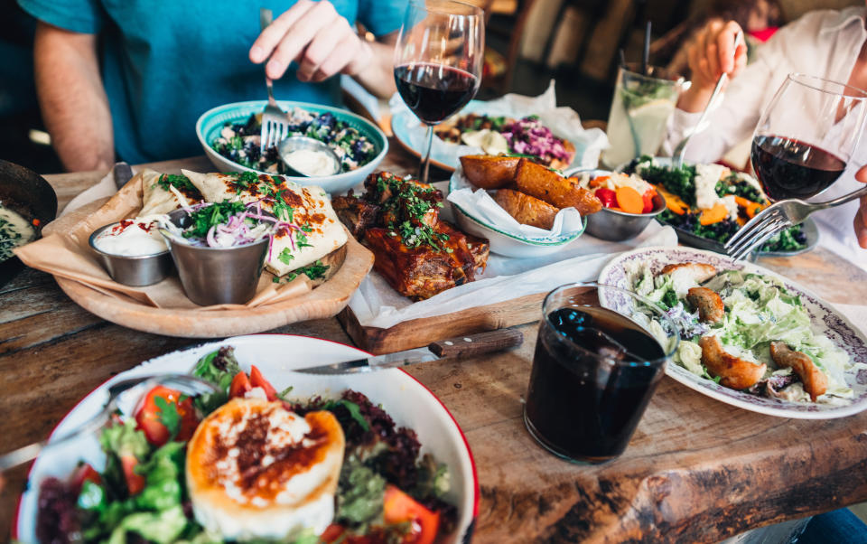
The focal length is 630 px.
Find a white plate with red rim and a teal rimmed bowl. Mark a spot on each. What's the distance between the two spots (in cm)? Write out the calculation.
White plate with red rim: at (306, 385), depth ≈ 41.3 cm
Teal rimmed bowl: at (252, 107), depth ≈ 73.6 cm
Gap in the image plane ≈ 29.5 cm
Depth gap = 73.6 - 41.3 = 32.3 cm
Straight-line distance = √(gap in the image plane² + depth gap²) = √(29.5² + 32.3²) = 43.7 cm
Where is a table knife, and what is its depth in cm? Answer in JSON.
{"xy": [426, 352], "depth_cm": 43.9}
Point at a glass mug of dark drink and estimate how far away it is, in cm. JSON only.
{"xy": [594, 370], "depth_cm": 38.0}
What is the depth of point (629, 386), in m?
0.380
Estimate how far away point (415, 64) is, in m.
0.633
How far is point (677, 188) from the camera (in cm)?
77.5
